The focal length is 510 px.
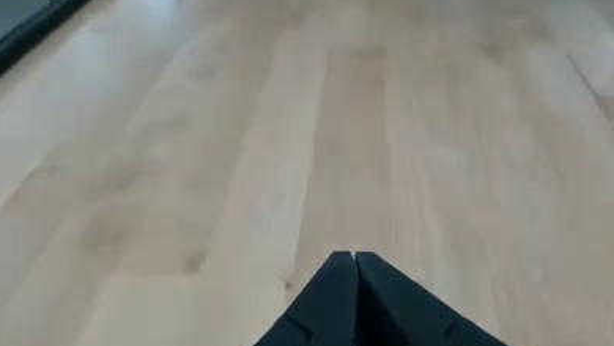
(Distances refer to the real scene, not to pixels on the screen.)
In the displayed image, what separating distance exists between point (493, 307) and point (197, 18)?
0.425 metres

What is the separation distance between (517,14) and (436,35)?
83 millimetres

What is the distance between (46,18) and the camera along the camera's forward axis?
542 mm

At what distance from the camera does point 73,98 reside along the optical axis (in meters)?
0.417

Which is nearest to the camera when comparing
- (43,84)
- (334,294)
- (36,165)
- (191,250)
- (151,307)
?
(334,294)

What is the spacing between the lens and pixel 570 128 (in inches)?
12.71

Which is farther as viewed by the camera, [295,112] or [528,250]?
[295,112]

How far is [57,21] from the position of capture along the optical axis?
0.554 meters

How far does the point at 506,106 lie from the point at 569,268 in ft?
0.472

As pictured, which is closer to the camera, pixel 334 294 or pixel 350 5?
pixel 334 294

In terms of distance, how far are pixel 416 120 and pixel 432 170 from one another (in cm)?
5.4

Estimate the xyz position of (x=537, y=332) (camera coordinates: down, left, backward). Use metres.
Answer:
(0.067, -0.097, -0.213)

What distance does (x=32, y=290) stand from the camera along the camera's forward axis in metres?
0.258

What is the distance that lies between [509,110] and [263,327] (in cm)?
22.4

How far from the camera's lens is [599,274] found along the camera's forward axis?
0.765 ft

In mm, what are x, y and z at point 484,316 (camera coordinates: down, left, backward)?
(63, -77, -222)

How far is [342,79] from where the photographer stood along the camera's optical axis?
1.308 ft

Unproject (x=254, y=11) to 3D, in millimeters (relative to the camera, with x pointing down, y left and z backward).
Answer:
(-168, 55, -532)

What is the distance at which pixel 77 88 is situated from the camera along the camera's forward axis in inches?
17.00

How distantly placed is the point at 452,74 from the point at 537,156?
0.364 ft

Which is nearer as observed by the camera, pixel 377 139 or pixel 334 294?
pixel 334 294

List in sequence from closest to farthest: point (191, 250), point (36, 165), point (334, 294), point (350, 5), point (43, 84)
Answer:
1. point (334, 294)
2. point (191, 250)
3. point (36, 165)
4. point (43, 84)
5. point (350, 5)

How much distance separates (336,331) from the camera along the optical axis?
0.070m
